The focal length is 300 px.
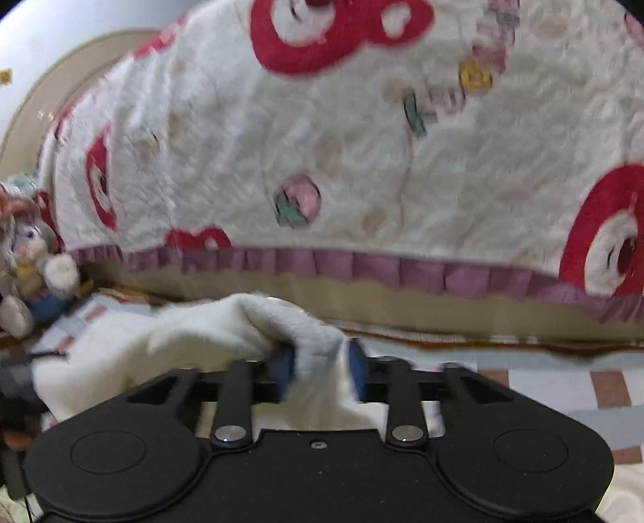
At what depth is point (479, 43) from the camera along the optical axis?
0.676 ft

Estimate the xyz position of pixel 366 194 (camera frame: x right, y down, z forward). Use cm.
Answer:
(5.7, -9.8, 34.5)

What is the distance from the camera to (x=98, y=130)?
1.572 feet

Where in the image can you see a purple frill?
(342, 263)

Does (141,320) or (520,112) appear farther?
(141,320)

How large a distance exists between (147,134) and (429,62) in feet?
1.470

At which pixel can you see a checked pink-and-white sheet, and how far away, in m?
(563,386), 0.272 m

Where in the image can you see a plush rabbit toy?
[30,257]

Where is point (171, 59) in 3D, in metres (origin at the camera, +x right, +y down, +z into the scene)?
(-0.241, -0.357, 0.353)

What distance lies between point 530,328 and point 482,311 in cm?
8.4

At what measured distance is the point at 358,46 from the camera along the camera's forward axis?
259 millimetres

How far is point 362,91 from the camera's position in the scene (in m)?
0.283

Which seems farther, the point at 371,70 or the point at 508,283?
the point at 508,283

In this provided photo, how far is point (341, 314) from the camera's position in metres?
0.465

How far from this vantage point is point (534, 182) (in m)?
0.254

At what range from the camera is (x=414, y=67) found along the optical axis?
0.250 meters

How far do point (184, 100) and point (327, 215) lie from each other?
0.285m

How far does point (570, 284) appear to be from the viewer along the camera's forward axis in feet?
0.860

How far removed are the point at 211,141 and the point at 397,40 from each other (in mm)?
283
